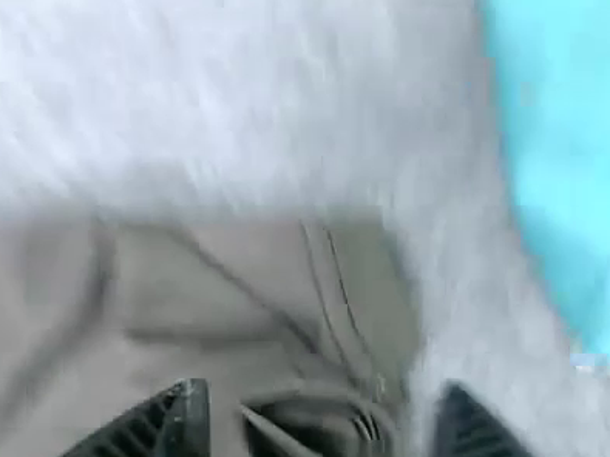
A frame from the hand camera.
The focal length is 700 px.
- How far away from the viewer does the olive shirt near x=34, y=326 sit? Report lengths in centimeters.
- 22.5 centimeters
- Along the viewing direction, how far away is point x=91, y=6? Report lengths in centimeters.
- 22.2 centimeters
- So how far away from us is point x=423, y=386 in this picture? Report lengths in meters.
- 0.255 meters
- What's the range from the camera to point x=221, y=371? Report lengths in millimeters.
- 239 millimeters
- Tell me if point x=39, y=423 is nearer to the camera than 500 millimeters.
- yep
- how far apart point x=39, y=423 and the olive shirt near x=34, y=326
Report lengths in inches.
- 1.3 inches
